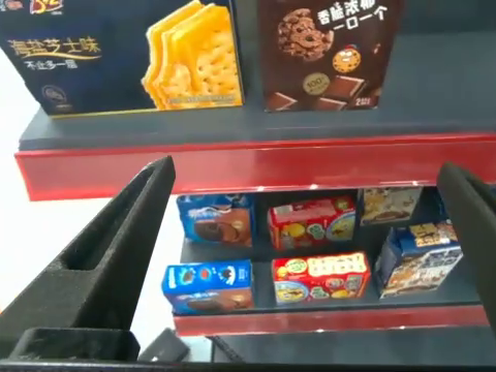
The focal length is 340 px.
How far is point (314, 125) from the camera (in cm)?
25.4
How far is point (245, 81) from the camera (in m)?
0.29
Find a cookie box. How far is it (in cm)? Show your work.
Pixel: (207, 287)
Opposite edges: (163, 290), (251, 285)
Span in the image = √((251 - 163)² + (290 - 285)²) = 88 px
Physical span ≈ 12.9 cm
Depth = focal length · physical span / span in the image = 340 · 12.9 / 88 = 49.8 cm
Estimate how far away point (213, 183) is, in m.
0.27
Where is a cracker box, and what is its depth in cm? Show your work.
Pixel: (318, 277)
Opposite edges: (273, 281), (369, 274)
Span in the image = √((369 - 273)² + (281 - 274)²) = 96 px
Physical span ≈ 14.6 cm
Depth = focal length · physical span / span in the image = 340 · 14.6 / 96 = 51.7 cm
